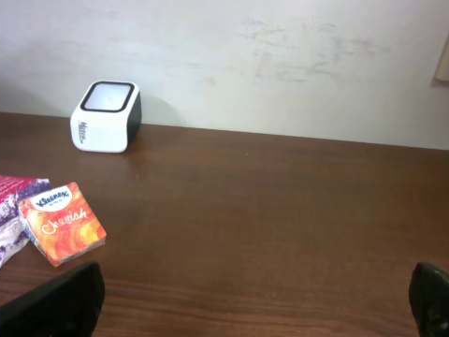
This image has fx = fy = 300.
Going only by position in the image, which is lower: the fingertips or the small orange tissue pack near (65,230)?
The fingertips.
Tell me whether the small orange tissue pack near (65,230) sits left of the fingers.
Yep.
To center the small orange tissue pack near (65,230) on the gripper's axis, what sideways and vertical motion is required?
0.187 m to the left, then 0.110 m down.
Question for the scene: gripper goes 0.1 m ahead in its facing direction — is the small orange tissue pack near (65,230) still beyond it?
Yep.
